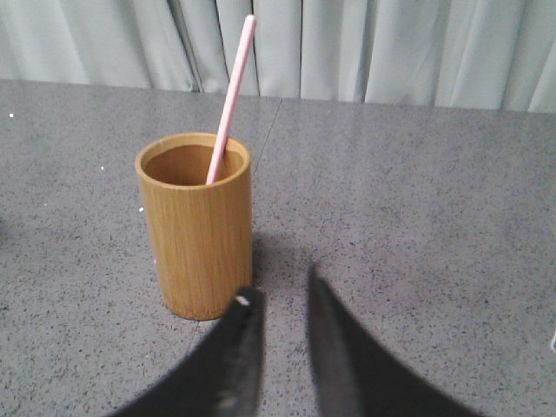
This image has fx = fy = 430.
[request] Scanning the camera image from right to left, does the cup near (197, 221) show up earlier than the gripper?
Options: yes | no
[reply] no
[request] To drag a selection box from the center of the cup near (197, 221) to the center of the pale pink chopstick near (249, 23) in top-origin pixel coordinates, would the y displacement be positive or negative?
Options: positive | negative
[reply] negative
